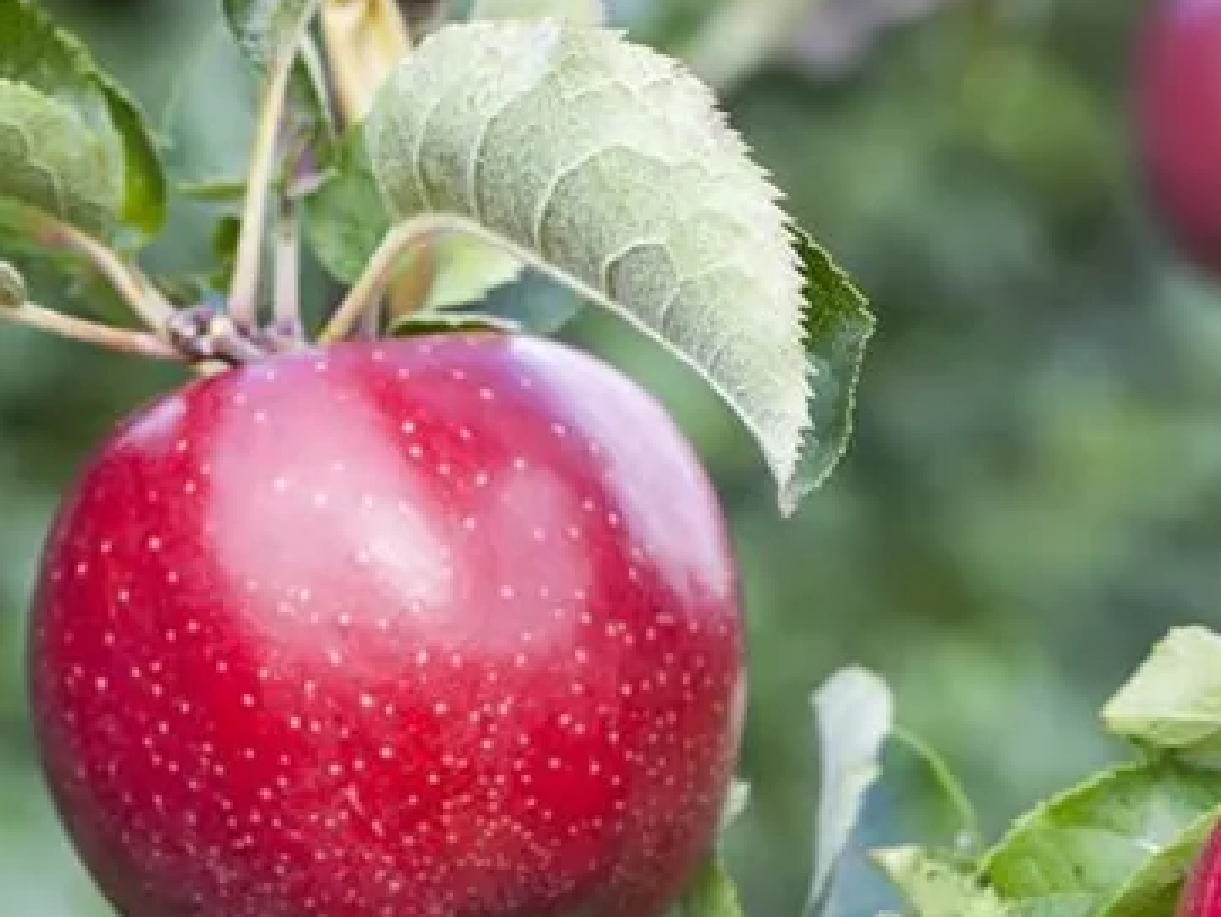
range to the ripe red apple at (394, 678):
654 millimeters
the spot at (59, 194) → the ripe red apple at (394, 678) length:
69 millimeters
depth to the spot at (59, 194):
664 millimeters
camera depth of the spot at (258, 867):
660 millimeters
